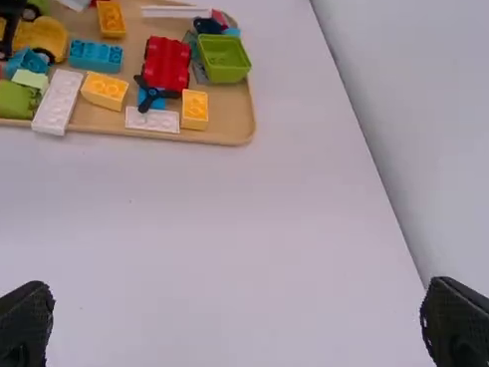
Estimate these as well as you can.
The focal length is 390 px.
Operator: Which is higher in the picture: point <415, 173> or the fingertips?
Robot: point <415, 173>
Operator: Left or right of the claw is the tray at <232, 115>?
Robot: left
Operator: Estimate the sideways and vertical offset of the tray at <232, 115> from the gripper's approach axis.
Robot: left 1.1 centimeters and down 10.6 centimeters
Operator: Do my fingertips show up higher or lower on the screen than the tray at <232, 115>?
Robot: lower
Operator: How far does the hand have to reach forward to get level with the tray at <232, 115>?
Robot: roughly 43.2 centimeters
